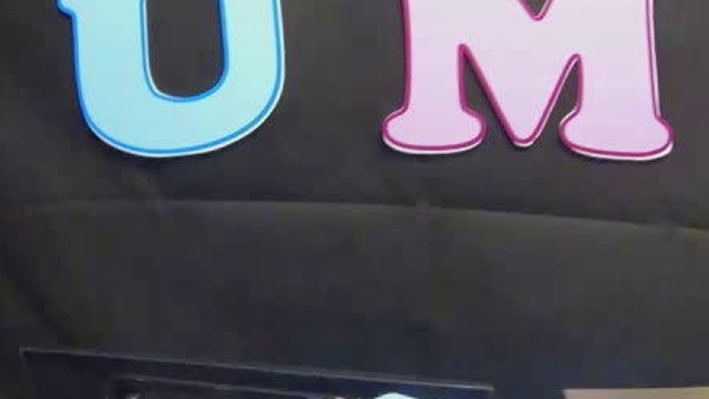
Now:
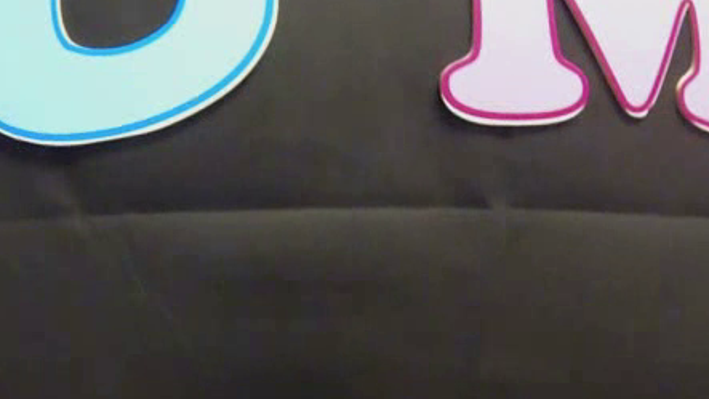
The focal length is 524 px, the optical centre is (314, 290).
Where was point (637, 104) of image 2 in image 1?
[524, 138]
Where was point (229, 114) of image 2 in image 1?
[254, 142]
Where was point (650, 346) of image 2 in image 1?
[541, 307]
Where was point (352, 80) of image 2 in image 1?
[329, 124]
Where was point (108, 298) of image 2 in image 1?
[175, 252]
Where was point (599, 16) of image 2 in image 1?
[497, 76]
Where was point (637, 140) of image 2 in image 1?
[526, 162]
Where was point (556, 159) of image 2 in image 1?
[463, 176]
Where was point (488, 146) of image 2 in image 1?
[415, 167]
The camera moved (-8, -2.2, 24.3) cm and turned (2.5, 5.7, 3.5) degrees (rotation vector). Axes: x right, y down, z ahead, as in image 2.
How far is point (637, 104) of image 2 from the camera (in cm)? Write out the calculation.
Match in image 1: (524, 138)
Lens distortion: too large to triangulate
Depth by eye ≈ 33.4 cm
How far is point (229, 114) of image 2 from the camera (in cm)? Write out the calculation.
Match in image 1: (254, 142)
Lens distortion: too large to triangulate
Depth by eye ≈ 35.7 cm
